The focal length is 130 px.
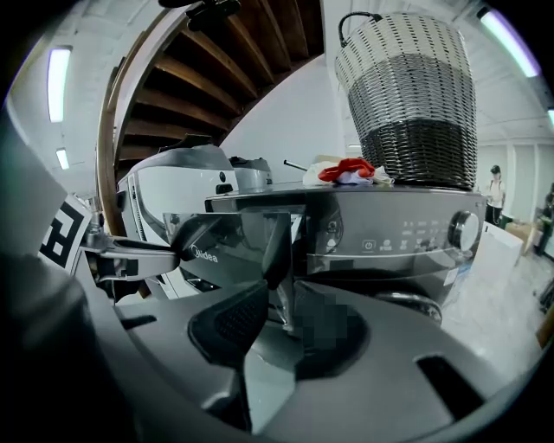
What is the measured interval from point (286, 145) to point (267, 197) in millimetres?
1548

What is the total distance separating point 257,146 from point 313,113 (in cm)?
81.5

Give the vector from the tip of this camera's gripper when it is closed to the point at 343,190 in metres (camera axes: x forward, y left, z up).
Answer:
(0.050, -0.086, 0.086)

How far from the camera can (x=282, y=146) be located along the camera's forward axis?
1.504 meters

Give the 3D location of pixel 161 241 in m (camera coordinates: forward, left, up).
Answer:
(0.412, 0.489, -0.104)

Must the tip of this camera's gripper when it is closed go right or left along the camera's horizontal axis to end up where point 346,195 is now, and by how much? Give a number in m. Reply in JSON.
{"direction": "right", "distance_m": 0.090}

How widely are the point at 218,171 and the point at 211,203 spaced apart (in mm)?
422

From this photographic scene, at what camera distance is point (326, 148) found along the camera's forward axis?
1.443m

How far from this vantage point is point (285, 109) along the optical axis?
4.377 ft

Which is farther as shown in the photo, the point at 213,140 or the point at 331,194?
the point at 213,140

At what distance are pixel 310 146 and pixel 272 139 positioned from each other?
1.579 ft

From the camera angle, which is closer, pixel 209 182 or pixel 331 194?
pixel 331 194

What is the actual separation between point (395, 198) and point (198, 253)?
0.841 ft

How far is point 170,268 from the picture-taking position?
0.449ft

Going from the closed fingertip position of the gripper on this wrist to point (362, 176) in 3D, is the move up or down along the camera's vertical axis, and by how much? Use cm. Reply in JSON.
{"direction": "up", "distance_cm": 11.6}

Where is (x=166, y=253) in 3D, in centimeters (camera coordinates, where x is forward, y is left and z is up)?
(13.3, 15.0, -4.9)

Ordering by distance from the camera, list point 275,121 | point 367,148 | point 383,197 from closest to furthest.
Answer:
point 383,197
point 367,148
point 275,121

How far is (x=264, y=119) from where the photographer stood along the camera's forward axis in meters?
1.410

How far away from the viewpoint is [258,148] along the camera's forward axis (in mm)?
1548

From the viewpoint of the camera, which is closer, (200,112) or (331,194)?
(331,194)

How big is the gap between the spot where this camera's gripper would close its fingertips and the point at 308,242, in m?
0.092

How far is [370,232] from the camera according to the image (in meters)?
0.153

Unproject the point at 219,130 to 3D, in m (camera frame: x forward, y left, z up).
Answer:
(1.425, 0.816, 1.128)

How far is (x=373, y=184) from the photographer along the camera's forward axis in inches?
7.19

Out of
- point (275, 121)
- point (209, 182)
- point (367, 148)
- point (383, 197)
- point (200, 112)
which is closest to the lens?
point (383, 197)

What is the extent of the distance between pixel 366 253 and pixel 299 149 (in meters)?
1.596

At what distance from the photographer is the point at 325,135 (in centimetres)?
139.2
